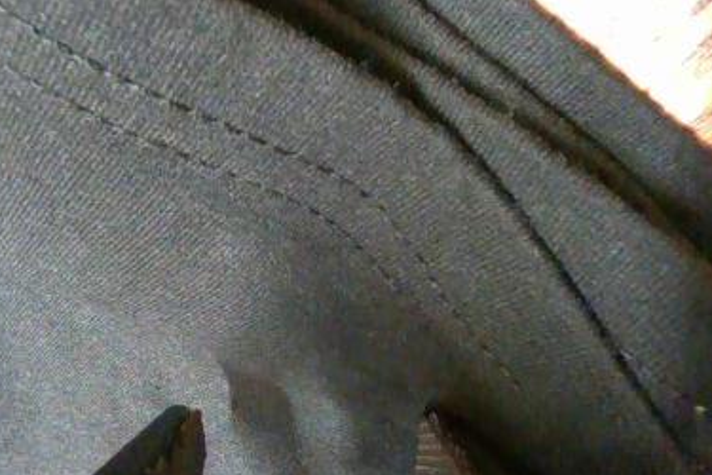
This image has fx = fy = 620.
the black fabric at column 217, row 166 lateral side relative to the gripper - left
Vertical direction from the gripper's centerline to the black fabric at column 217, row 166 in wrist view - up
